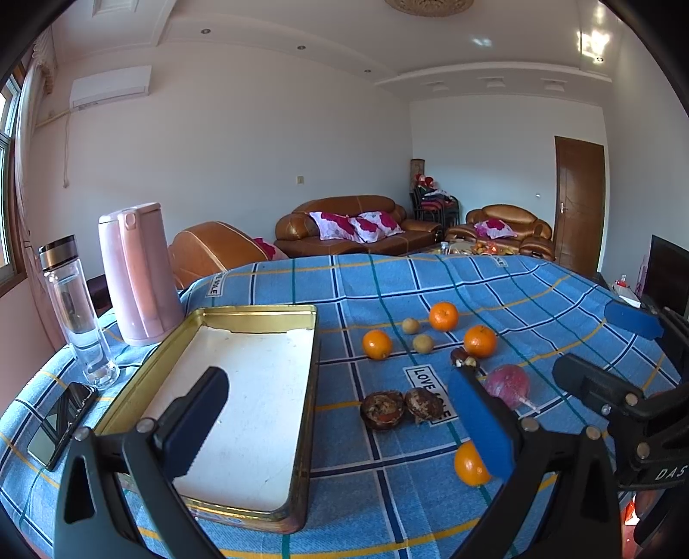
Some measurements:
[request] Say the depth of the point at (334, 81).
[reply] It's 270.4 cm away.
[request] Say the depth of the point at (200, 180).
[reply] It's 209.1 cm away.
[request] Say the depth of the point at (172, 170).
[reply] It's 185.7 cm away.
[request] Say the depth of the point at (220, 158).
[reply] It's 214.9 cm away.
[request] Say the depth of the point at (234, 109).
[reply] It's 204.5 cm away.
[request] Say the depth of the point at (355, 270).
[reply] It's 50.6 cm away.
